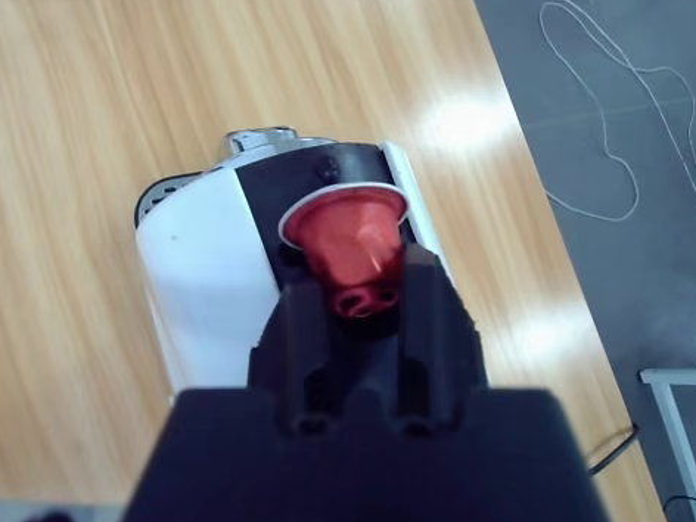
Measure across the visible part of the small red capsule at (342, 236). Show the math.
Real span ≈ 3.2 cm
Edge pixels: (342, 185), (342, 316)
Span in pixels = 316 − 185 = 131 px
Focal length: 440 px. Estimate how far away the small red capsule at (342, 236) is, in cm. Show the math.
Depth = focal length × real span / span in pixels = 440 × 3.2 / 131 = 10.7 cm
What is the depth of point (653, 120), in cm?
200.7
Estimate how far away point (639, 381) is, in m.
1.654
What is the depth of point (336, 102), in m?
0.393
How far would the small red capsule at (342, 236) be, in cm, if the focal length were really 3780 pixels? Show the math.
Depth = focal length × real span / span in pixels = 3780 × 3.2 / 131 = 92.3 cm
